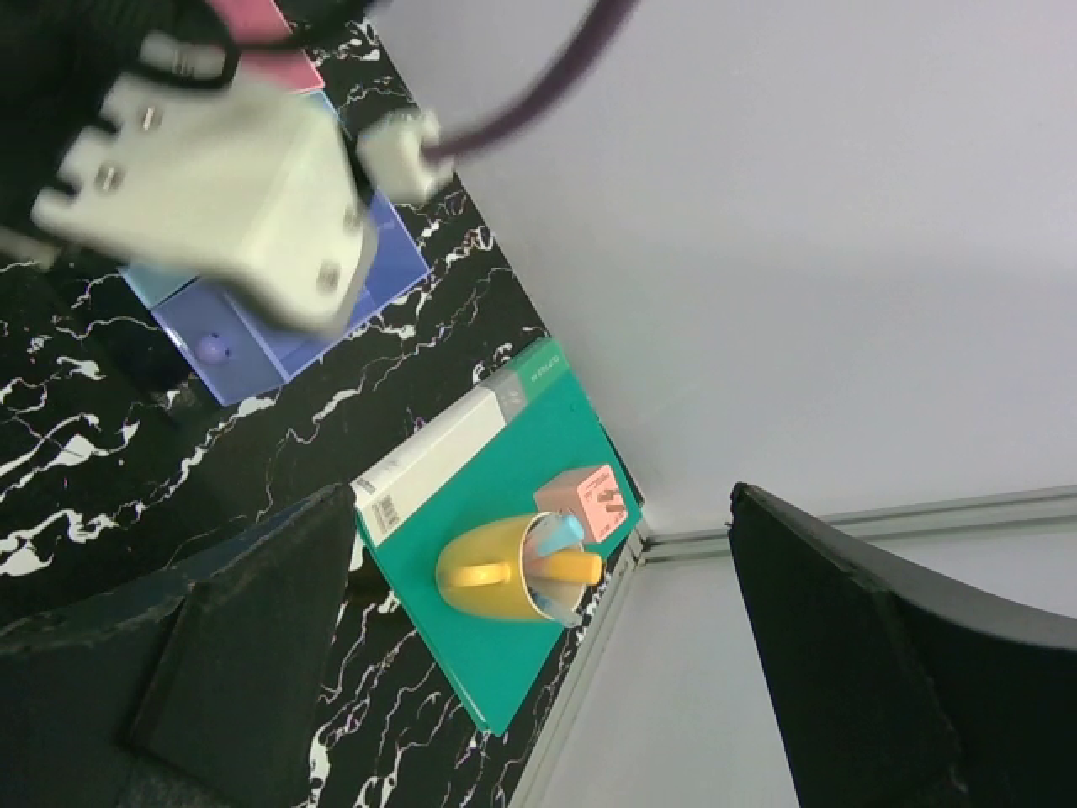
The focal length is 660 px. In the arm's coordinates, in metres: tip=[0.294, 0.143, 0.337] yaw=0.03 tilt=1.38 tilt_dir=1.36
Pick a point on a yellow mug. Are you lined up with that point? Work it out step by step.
Yellow mug: pixel (480, 564)
Going straight down, the gripper lands at: (65, 604)
Gap right in the picture ≈ 0.237 m
Gap up in the picture ≈ 0.043 m
Picture right, in the arm's axes = (cos(yaw), sin(yaw)) = (cos(0.03), sin(0.03)) = (1.000, 0.030)
Picture up, in the arm's axes = (-sin(yaw), cos(yaw)) = (-0.030, 1.000)
Move = gap right · picture right + gap up · picture up = 0.237 · (1.000, 0.030) + 0.043 · (-0.030, 1.000) = (0.236, 0.050) m
Goal = tip + move = (0.294, 0.143) + (0.236, 0.050) = (0.530, 0.193) m
Distance to move = √(0.236² + 0.050²) = 0.241 m
Lined up (within 0.02 m)? 0.241 ≥ 0.02, so no
